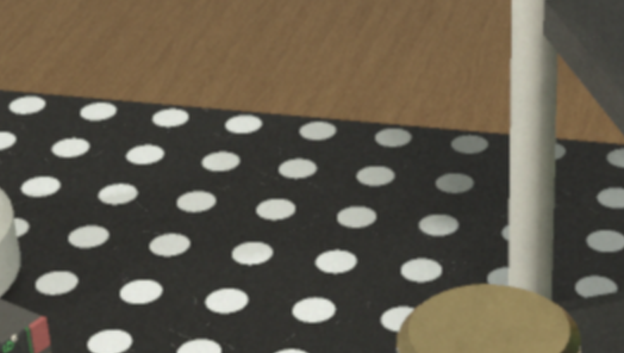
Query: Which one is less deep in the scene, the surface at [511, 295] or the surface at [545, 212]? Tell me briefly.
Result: The surface at [511, 295] sits closer.
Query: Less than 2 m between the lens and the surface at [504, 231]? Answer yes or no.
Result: yes
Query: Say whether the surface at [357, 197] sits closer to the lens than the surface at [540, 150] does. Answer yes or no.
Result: no
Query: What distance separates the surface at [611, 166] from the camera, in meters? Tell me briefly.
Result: Close to 0.974 m.
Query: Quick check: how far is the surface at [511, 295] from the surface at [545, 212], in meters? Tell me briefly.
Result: Roughly 0.149 m in a straight line.
